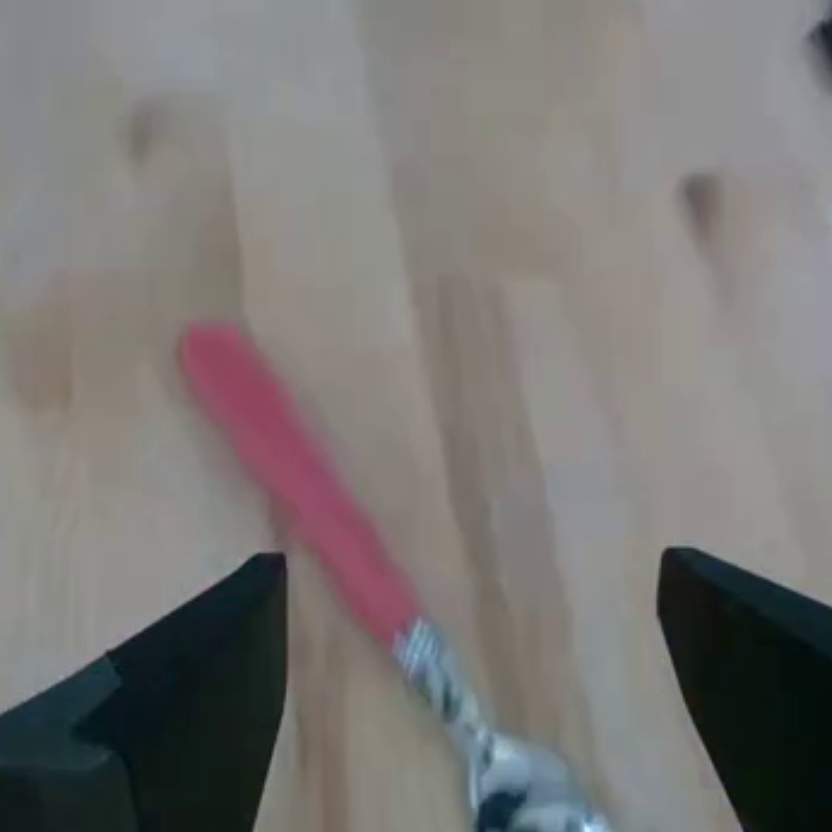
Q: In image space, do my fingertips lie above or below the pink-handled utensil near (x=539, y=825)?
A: above
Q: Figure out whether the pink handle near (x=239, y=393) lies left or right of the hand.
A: left
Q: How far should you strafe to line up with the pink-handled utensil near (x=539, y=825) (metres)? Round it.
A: right 0.02 metres
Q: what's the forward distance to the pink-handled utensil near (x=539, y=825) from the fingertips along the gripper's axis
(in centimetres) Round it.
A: approx. 4 centimetres
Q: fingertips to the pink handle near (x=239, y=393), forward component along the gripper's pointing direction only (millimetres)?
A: approx. 101 millimetres
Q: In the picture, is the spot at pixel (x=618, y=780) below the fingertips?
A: yes
